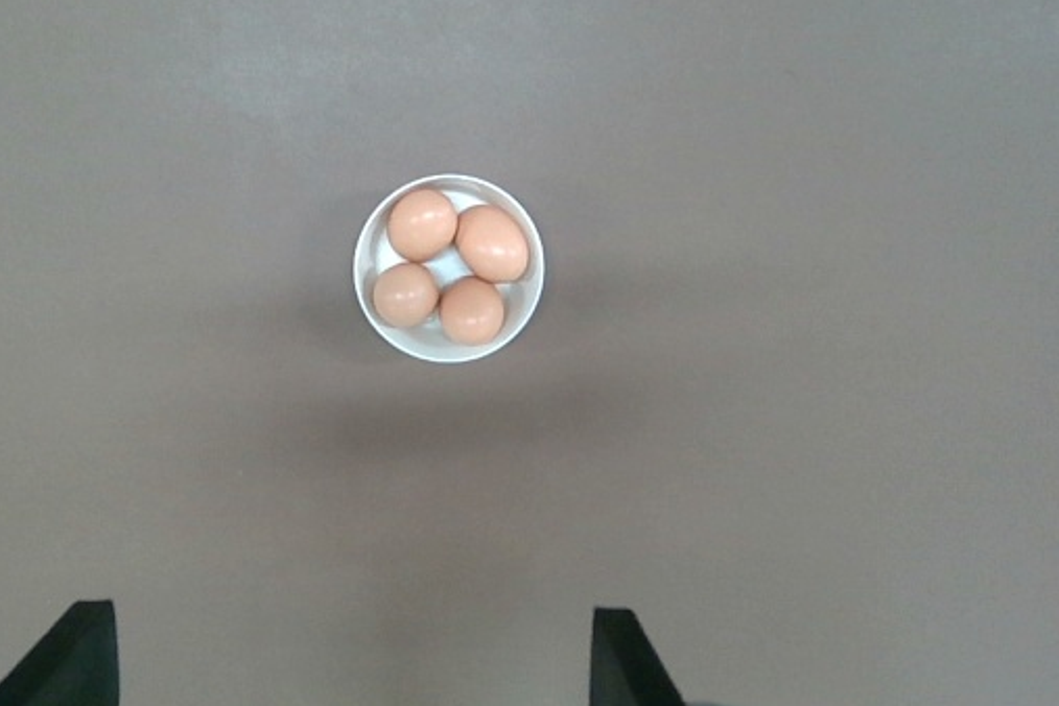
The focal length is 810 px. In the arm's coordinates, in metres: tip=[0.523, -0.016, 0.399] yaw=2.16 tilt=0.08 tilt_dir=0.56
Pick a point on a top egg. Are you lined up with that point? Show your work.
Top egg: pixel (489, 241)
Spot straight below the gripper: (392, 313)
Gap right in the image: about 0.061 m
Gap up in the image: about 0.044 m
Image right, in the arm's axes = (cos(yaw), sin(yaw)) = (cos(2.16), sin(2.16)) = (-0.556, 0.831)
Image up, in the arm's axes = (-sin(yaw), cos(yaw)) = (-0.831, -0.556)
Move = gap right * image right + gap up * image up = 0.061 * (-0.556, 0.831) + 0.044 * (-0.831, -0.556) = (-0.070, 0.026) m
Goal = tip + move = (0.523, -0.016) + (-0.070, 0.026) = (0.453, 0.010) m
Distance to move = sqrt((-0.070)^2 + 0.026^2) = 0.075 m
Lined up (within 0.02 m)? 0.075 >= 0.02, so no
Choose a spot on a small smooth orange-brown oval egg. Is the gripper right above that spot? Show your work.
Small smooth orange-brown oval egg: pixel (420, 226)
Spot straight below the gripper: (392, 313)
Gap right in the image: about 0.018 m
Gap up in the image: about 0.053 m
Image right, in the arm's axes = (cos(yaw), sin(yaw)) = (cos(2.16), sin(2.16)) = (-0.556, 0.831)
Image up, in the arm's axes = (-sin(yaw), cos(yaw)) = (-0.831, -0.556)
Move = gap right * image right + gap up * image up = 0.018 * (-0.556, 0.831) + 0.053 * (-0.831, -0.556) = (-0.054, -0.015) m
Goal = tip + move = (0.523, -0.016) + (-0.054, -0.015) = (0.469, -0.031) m
Distance to move = sqrt((-0.054)^2 + (-0.015)^2) = 0.056 m
Lined up (within 0.02 m)? 0.056 >= 0.02, so no
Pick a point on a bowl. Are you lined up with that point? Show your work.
Bowl: pixel (420, 341)
Spot straight below the gripper: (392, 313)
Gap right in the image: about 0.017 m
Gap up in the image: about -0.021 m
Image right, in the arm's axes = (cos(yaw), sin(yaw)) = (cos(2.16), sin(2.16)) = (-0.556, 0.831)
Image up, in the arm's axes = (-sin(yaw), cos(yaw)) = (-0.831, -0.556)
Move = gap right * image right + gap up * image up = 0.017 * (-0.556, 0.831) + (-0.021) * (-0.831, -0.556) = (0.008, 0.026) m
Goal = tip + move = (0.523, -0.016) + (0.008, 0.026) = (0.531, 0.010) m
Distance to move = sqrt(0.008^2 + 0.026^2) = 0.027 m
Lined up (within 0.02 m)? 0.027 >= 0.02, so no
